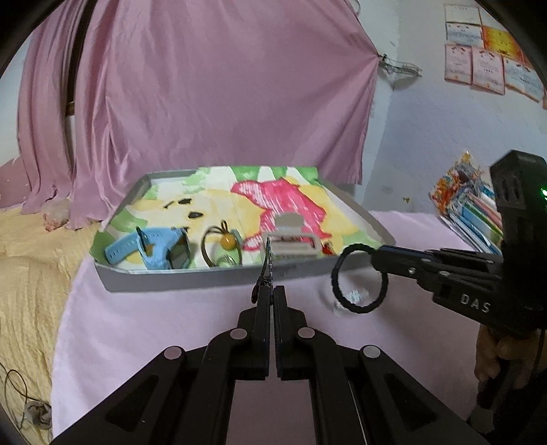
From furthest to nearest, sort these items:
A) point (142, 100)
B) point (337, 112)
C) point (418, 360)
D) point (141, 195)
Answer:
1. point (337, 112)
2. point (142, 100)
3. point (141, 195)
4. point (418, 360)

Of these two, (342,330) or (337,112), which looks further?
(337,112)

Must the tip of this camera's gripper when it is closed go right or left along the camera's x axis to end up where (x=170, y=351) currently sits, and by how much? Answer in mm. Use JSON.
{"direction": "left", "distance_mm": 37}

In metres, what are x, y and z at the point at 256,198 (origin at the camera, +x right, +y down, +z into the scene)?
(-0.023, -0.067, 0.352)

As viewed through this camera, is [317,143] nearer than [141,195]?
No

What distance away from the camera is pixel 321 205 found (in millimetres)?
366

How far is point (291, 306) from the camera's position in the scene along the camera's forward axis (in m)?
0.187

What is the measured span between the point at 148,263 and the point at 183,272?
0.113ft

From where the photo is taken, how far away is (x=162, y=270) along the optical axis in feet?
0.516

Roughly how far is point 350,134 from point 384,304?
111.7 centimetres

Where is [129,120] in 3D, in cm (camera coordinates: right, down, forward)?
(-59.1, -49.1, 62.6)

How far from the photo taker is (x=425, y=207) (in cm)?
95.8

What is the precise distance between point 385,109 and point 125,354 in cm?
160.7

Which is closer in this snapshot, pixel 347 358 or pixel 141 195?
pixel 347 358

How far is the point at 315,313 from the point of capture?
184mm

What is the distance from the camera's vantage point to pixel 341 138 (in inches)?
40.51

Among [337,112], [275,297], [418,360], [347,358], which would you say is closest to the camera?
[347,358]

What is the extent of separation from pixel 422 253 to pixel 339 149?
1.093 m

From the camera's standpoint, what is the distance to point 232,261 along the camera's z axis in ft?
0.712

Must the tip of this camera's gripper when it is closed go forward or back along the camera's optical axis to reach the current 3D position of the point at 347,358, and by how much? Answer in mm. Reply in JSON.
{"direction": "back", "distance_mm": 64}

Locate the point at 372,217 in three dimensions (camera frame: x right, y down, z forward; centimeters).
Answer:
(15.4, -3.2, 29.3)

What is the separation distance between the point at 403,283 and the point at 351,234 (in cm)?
10.8

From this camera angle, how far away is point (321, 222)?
0.319 metres

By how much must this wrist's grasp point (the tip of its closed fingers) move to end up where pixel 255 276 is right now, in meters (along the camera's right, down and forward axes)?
(-0.014, 0.000, 0.060)

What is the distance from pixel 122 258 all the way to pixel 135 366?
0.387 feet

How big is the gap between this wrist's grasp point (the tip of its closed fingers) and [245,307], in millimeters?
60

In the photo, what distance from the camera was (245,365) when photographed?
65mm
